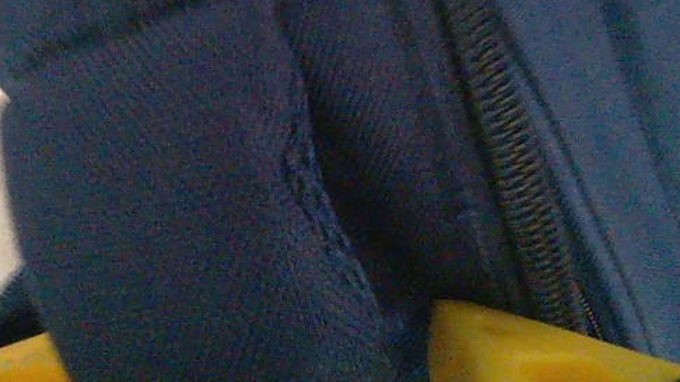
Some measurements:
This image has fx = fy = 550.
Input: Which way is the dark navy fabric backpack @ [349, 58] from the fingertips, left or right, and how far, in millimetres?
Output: 7 mm to the right
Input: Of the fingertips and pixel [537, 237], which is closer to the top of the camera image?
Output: pixel [537, 237]
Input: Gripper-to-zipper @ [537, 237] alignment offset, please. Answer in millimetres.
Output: 38 mm to the right and 18 mm up
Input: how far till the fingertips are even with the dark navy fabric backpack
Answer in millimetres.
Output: 11 mm
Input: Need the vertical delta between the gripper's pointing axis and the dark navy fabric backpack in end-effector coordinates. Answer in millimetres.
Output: 45 mm up
